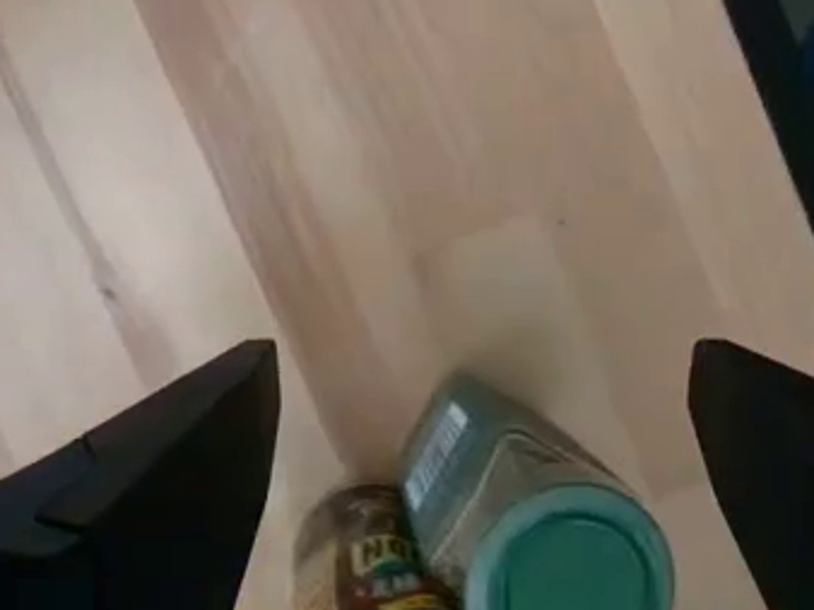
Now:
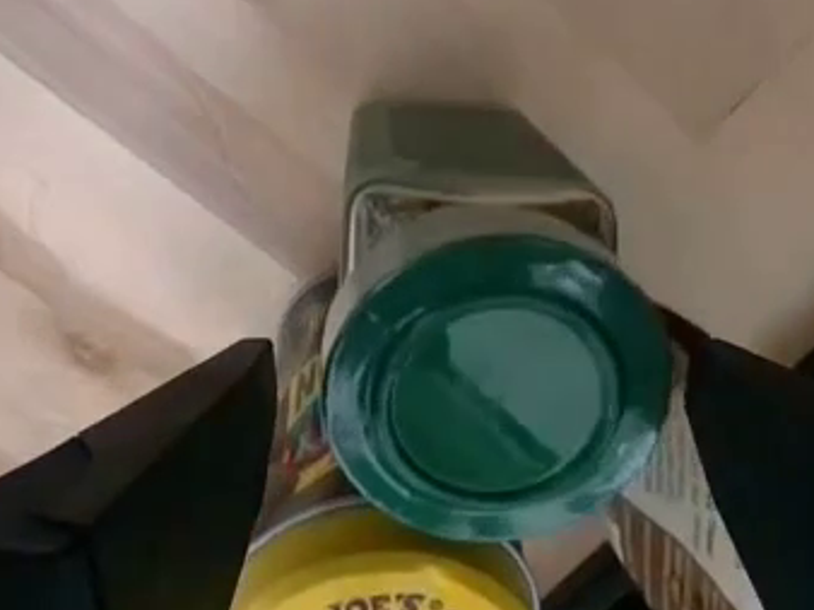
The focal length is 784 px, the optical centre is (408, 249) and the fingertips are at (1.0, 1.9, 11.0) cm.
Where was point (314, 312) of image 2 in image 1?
[367, 504]
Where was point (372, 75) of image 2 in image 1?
[467, 356]
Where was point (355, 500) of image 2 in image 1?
out of view
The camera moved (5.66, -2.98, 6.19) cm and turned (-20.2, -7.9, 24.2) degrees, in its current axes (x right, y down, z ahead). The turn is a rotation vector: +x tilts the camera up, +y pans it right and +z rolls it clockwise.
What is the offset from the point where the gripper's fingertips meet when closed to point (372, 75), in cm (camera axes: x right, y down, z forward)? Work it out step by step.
In image 1: (467, 356)
Lens distortion: small
Corrected for the turn = (467, 356) rotated by (20.2, 7.9, -24.2) degrees = (559, 24)
Shift in x = 559 - 372 = 187 px
Pixels from centre = 559 - 408 = 151 px
Depth = (focal length * move right - pixels from centre * move ahead) / shift = (784 * 5.66 - 151 * 6.19) / 187 = (4437.44 - 934.69) / 187 = 3502.75 / 187 = 18.7 cm
Right of the camera = (x - centre x) * depth / focal length = (372 - 408) * 18.7 / 784 = -0.9 cm
Down from the camera = (y - centre y) * depth / focal length = (75 - 249) * 18.7 / 784 = -4.2 cm
Offset = (right, down, depth) - fingertips = (-0.9, -4.2, 18.7) - (1.0, 1.9, 11.0) = (-1.9, -6.1, 7.7) cm
Between the fingers? no
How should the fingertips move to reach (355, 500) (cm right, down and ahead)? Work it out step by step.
In image 1: out of view, so can't triangulate
Depth ~ 11.8 cm
Right of the camera = (x - centre x) * depth / focal length = (355 - 408) * 11.8 / 784 = -0.8 cm
Down from the camera = (y - centre y) * depth / focal length = (500 - 249) * 11.8 / 784 = 3.8 cm
Offset = (right, down, depth) - fingertips = (-0.8, 3.8, 11.8) - (1.0, 1.9, 11.0) = (-1.8, 1.9, 0.8) cm
Between the fingers? no
